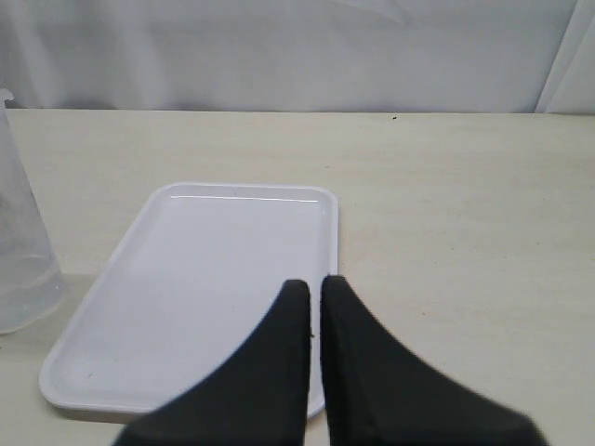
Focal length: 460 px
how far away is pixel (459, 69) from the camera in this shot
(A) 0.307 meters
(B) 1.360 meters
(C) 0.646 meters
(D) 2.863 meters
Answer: C
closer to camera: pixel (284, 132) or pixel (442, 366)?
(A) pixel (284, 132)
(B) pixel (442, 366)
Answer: B
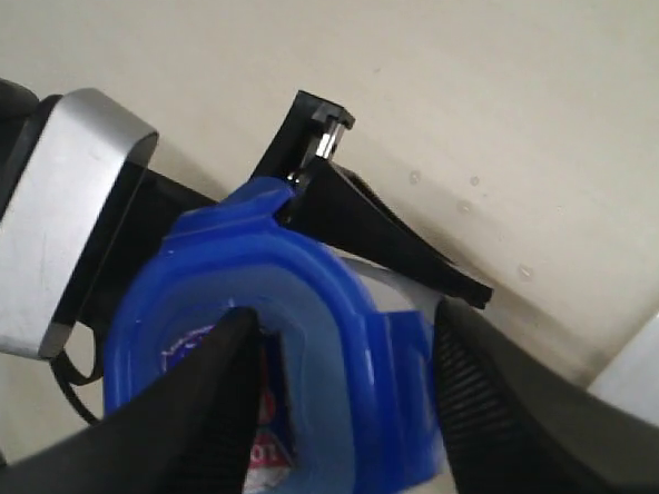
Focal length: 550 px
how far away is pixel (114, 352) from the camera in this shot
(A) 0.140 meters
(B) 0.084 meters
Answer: A
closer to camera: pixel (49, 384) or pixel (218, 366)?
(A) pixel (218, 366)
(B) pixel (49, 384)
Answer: A
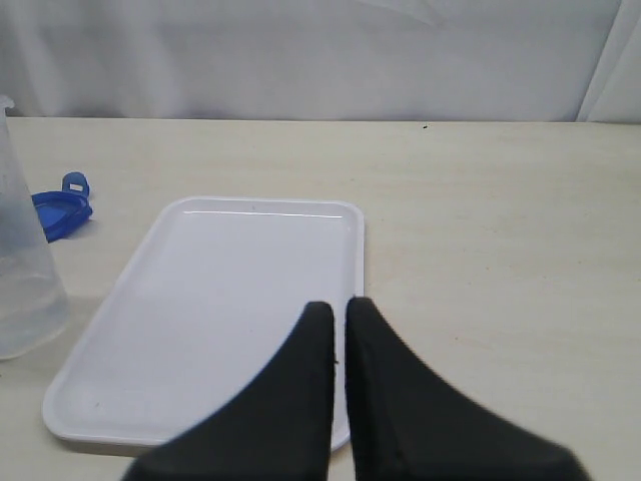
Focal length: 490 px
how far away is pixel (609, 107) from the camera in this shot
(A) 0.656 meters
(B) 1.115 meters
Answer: A
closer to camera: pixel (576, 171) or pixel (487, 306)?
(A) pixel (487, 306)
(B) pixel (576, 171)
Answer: A
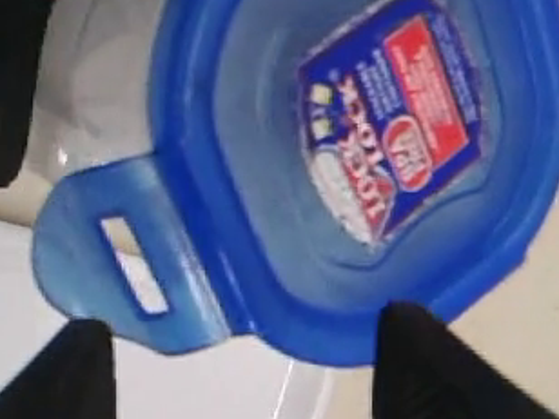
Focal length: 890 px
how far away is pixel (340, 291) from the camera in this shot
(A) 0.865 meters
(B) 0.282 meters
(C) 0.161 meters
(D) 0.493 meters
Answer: C
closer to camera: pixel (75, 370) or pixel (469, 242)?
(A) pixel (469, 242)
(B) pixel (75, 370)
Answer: B
